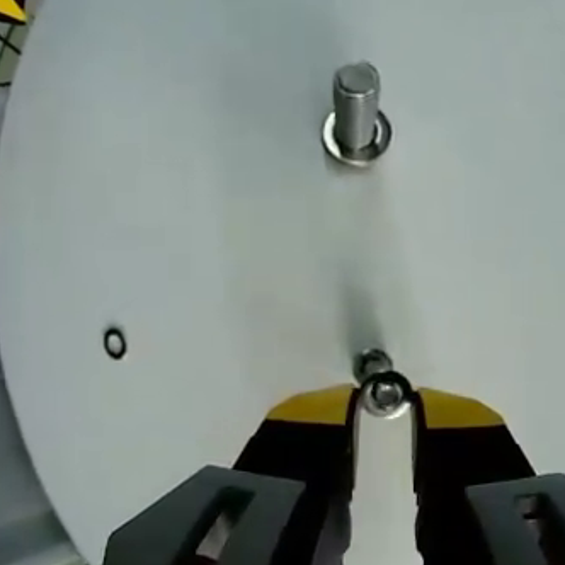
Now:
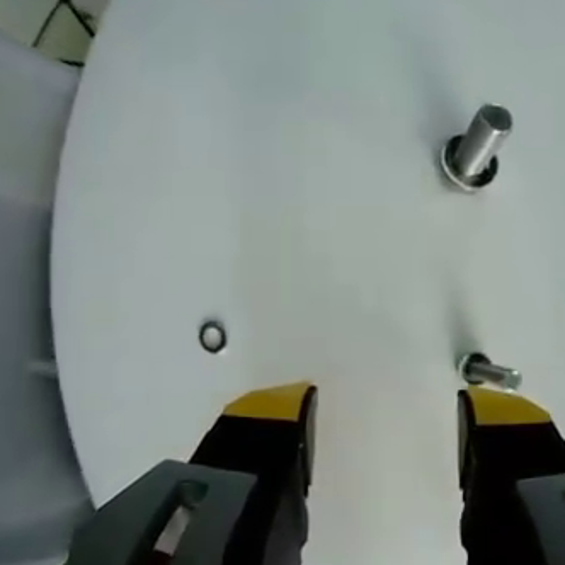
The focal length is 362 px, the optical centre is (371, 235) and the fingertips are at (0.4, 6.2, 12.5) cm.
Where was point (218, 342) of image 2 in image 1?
[120, 348]
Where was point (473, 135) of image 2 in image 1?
[340, 103]
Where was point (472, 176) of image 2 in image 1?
[361, 149]
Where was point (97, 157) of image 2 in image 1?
[21, 175]
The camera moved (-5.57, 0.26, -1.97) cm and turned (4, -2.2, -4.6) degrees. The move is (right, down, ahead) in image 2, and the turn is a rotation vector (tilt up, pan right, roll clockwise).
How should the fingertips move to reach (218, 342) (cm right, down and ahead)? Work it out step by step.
Match in image 1: (120, 348)
Lens distortion: too large to triangulate
Depth ≈ 19.0 cm
Right of the camera ≈ -8.8 cm
Down from the camera ≈ 6.2 cm
From the fingertips = (right, down, depth) − fingertips = (-8.8, 6.2, 19.0) − (0.4, 6.2, 12.5) = (-9.2, 0.0, 6.5) cm
Is that point where the fingertips would close? no
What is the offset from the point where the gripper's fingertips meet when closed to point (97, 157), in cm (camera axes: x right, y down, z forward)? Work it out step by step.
Match in image 1: (21, 175)
Lens distortion: too large to triangulate
Depth ≈ 21.7 cm
Right of the camera ≈ -21.2 cm
Down from the camera ≈ -6.1 cm
From the fingertips = (right, down, depth) − fingertips = (-21.2, -6.1, 21.7) − (0.4, 6.2, 12.5) = (-21.6, -12.3, 9.2) cm
Is that point where the fingertips would close? no
